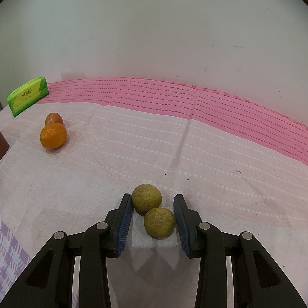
Going straight from the spot at pixel (56, 179) to the fruit near (53, 119) covers 100 millimetres.
The distance from the camera to the fruit near (53, 119) exceeds that to the spot at pixel (56, 179) by 42 millimetres.
In this photo, of the spot at pixel (277, 150) and the spot at pixel (77, 195), the more distant one is the spot at pixel (277, 150).
The image puts the spot at pixel (166, 172) at a depth of 146 millimetres.
Between the spot at pixel (215, 144) and the spot at pixel (176, 265), the one lying at greater depth is the spot at pixel (215, 144).
